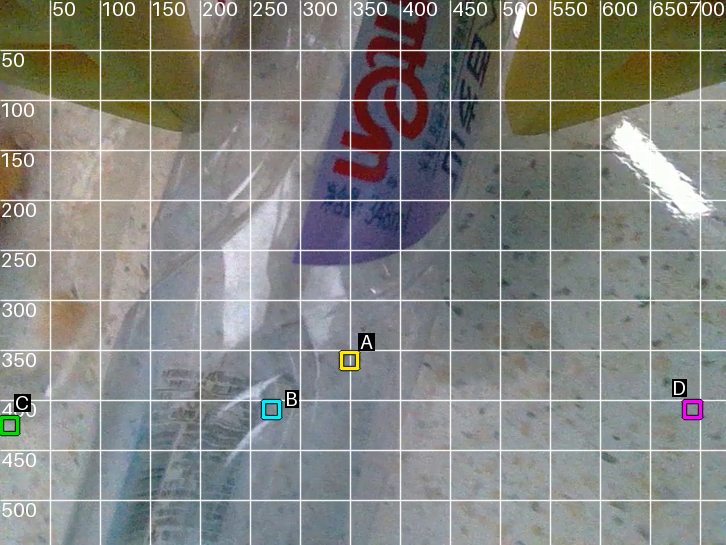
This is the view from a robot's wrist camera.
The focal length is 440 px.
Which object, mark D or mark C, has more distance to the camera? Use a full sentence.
Out of mark D and mark C, the one further from the camera is mark C.
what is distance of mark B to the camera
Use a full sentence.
The camera's distance to mark B comes out to 11.1 centimetres.
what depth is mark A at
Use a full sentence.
In camera coordinates, mark A has a depth of 11.0 centimetres.
